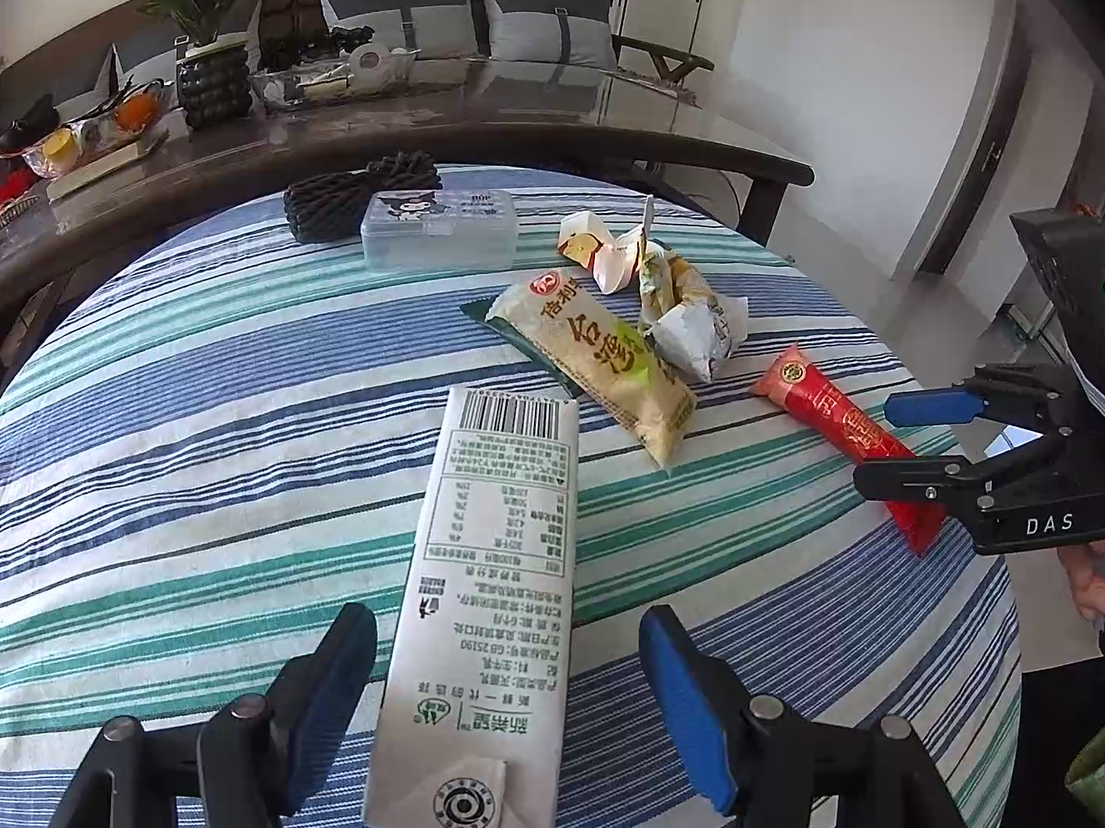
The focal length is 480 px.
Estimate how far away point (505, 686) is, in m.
0.091
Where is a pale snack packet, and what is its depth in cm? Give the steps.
Pixel: (602, 351)
Edges: (515, 283), (683, 428)
Size in pixels = √((683 - 515)² + (428 - 283)²) = 222 px
Real size ≈ 8.7 cm
Depth = focal length · real size / size in pixels = 480 · 8.7 / 222 = 18.8 cm
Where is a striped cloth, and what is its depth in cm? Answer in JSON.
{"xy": [203, 467], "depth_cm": 16.7}
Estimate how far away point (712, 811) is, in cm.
11.2
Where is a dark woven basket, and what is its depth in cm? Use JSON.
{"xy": [325, 207], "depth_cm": 23.9}
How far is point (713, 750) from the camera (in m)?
0.068
